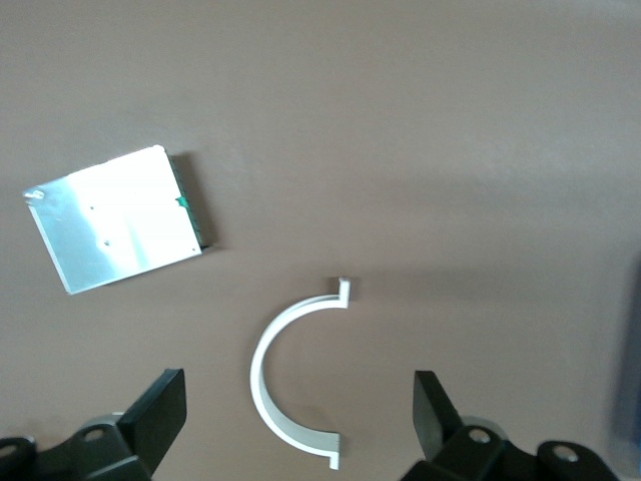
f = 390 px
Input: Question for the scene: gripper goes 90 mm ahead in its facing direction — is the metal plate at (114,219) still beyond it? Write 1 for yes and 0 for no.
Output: 1
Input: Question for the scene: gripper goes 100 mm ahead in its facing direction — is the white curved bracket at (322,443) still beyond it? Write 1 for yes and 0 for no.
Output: 1
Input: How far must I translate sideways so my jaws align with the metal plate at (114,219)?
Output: 17.4 cm to the left
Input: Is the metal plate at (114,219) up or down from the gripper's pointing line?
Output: up
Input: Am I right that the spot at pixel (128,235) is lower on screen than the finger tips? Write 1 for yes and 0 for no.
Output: 0
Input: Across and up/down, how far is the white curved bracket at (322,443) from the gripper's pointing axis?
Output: 0.8 cm to the right, 16.3 cm down
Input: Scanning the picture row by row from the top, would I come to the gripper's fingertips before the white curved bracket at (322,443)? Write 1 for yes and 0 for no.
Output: 1
